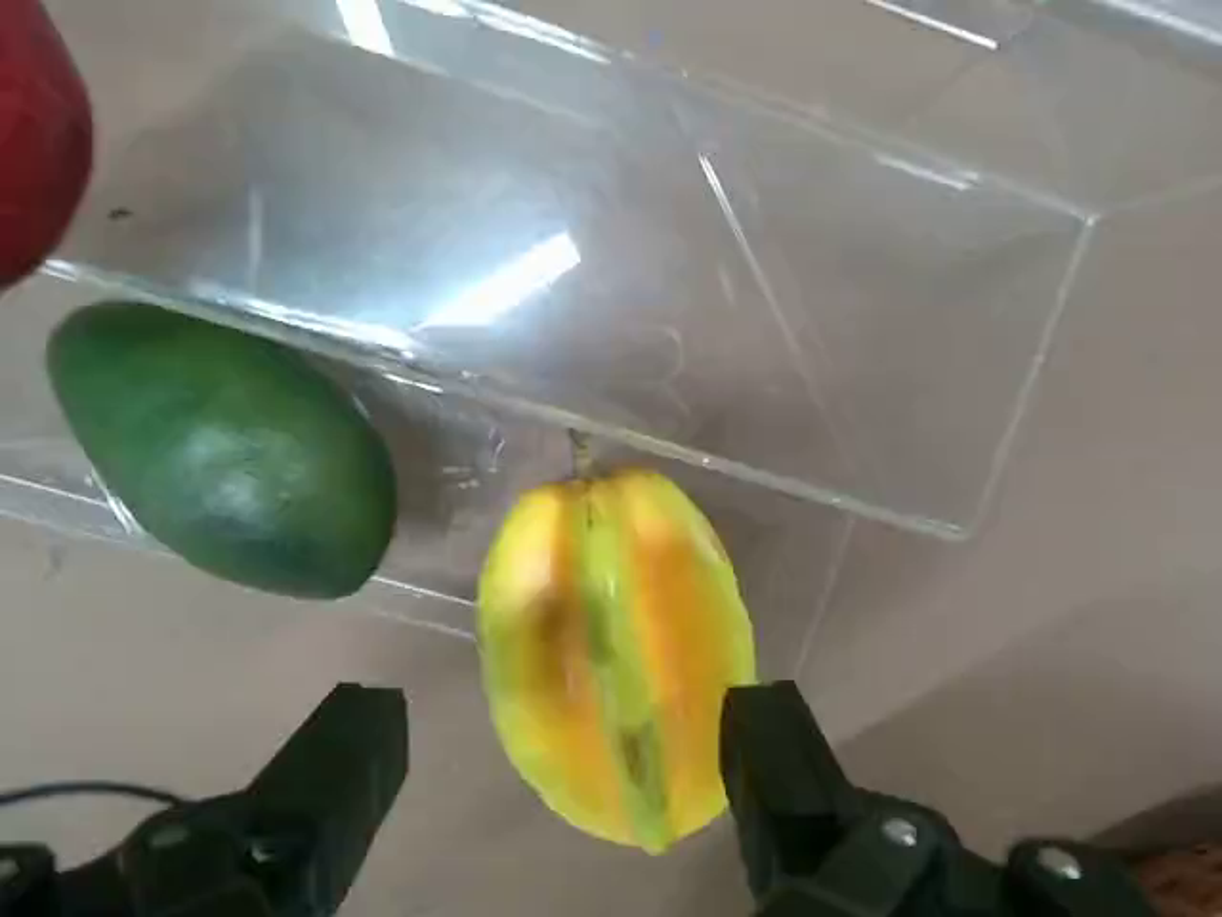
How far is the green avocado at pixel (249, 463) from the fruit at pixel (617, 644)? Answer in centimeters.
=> Approximately 9.4 centimeters.
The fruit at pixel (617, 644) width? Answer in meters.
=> Approximately 0.070 meters.
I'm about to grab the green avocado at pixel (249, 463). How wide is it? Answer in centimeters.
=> Approximately 5.5 centimeters.
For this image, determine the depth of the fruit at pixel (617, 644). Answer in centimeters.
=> Approximately 17.3 centimeters.
